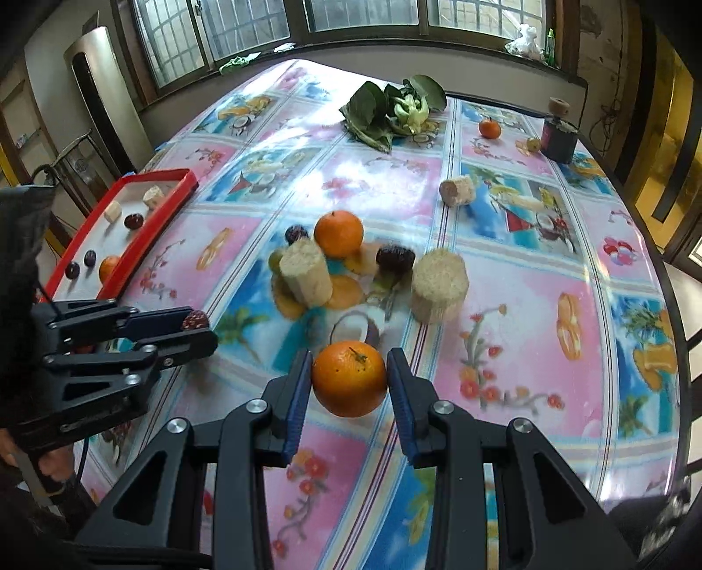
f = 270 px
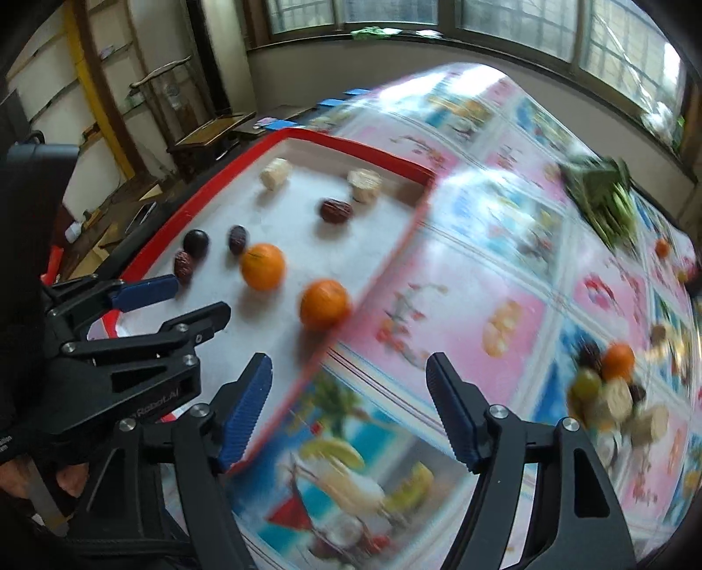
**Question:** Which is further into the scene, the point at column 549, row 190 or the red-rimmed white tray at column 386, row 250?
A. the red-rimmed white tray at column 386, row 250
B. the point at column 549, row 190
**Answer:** B

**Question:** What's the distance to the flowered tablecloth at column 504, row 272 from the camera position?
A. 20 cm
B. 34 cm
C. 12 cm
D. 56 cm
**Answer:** A

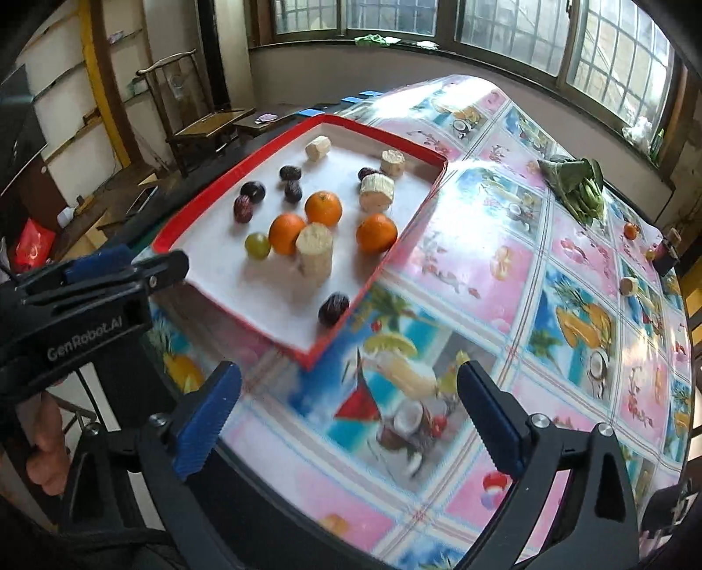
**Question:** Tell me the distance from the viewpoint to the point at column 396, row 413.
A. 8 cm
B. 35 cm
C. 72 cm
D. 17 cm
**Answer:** D

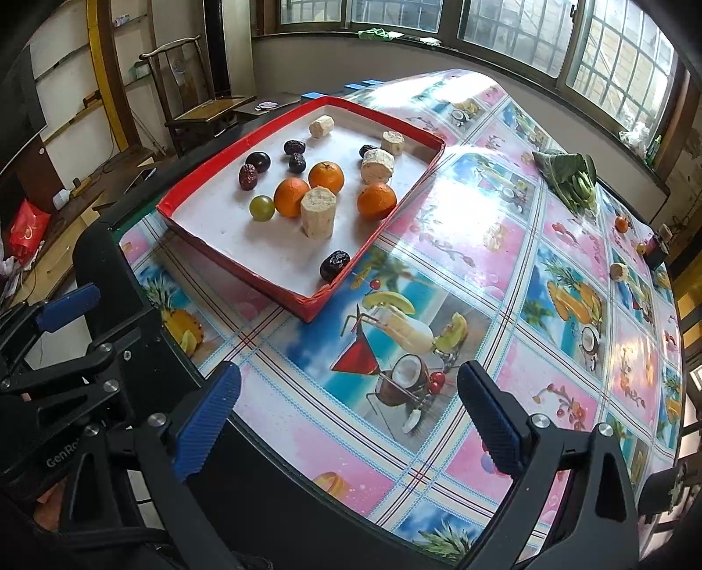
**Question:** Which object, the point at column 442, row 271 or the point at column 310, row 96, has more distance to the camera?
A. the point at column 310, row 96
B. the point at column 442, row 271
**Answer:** A

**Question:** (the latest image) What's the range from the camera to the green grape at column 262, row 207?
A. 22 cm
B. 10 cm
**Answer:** A

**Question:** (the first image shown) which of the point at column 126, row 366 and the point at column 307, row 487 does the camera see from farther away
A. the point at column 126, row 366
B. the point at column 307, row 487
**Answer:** B

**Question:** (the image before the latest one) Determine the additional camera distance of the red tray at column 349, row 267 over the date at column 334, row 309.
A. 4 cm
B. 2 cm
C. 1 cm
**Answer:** A

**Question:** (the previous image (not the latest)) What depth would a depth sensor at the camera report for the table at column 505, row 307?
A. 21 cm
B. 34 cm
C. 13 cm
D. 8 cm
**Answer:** A

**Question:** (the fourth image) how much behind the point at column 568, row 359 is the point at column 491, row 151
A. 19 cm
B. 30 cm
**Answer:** A

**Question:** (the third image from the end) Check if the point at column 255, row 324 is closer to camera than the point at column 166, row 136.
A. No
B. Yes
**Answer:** B

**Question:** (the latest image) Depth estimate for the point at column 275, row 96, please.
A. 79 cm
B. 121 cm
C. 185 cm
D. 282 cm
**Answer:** B

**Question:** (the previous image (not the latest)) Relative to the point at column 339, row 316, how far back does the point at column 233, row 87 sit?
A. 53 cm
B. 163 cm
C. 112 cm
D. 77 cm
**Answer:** C

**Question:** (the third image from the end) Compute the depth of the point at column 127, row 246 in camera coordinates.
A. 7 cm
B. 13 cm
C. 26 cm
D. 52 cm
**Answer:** C

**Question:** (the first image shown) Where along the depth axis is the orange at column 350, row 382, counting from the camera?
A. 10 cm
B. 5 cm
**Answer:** A

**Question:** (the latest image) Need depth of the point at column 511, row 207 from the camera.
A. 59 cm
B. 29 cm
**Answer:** B

